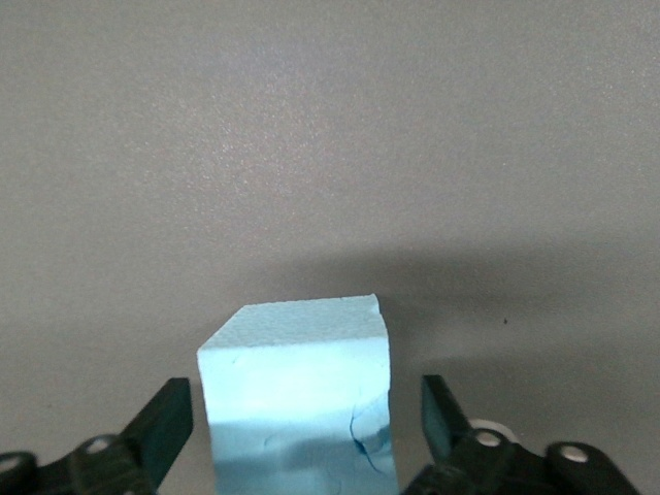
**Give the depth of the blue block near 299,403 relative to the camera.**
around 0.117 meters

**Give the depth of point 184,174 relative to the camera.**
around 0.171 meters

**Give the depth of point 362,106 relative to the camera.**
around 0.165 meters

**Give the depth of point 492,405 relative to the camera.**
around 0.173 meters

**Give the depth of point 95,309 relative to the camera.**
around 0.178 meters

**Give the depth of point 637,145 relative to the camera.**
around 0.161 meters

